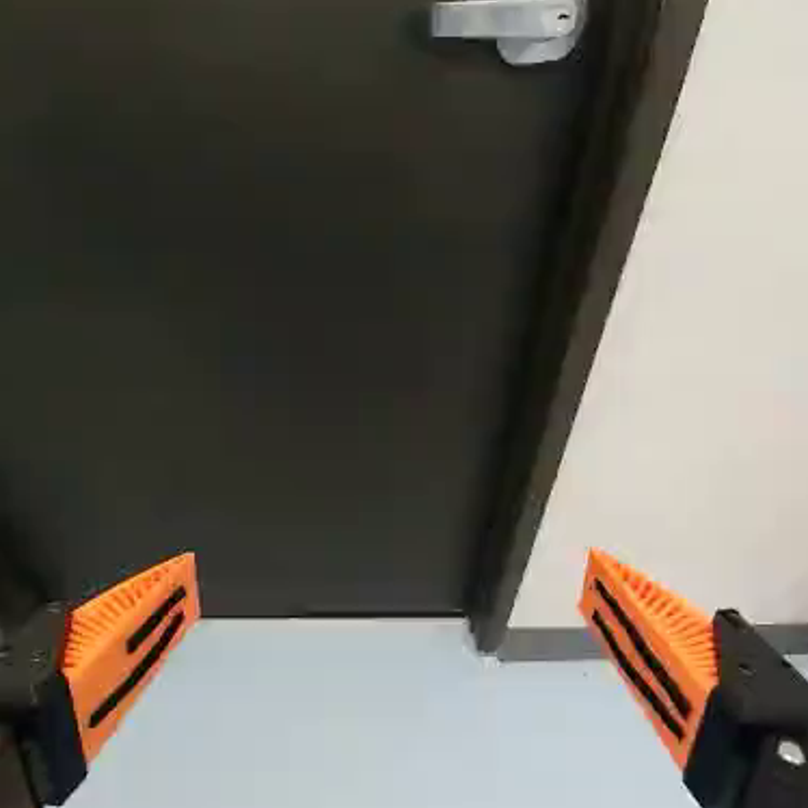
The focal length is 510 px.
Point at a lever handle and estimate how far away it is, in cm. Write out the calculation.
Location: (515, 11)
Edges: (431, 9), (586, 9)
Apparent size = 586 - 431 = 155 px
Real size ≈ 13.7 cm
Depth = focal length * real size / apparent size = 510 * 13.7 / 155 = 45.1 cm
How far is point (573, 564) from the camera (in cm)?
89.8
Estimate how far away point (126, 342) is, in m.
0.708
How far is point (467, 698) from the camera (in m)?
1.012
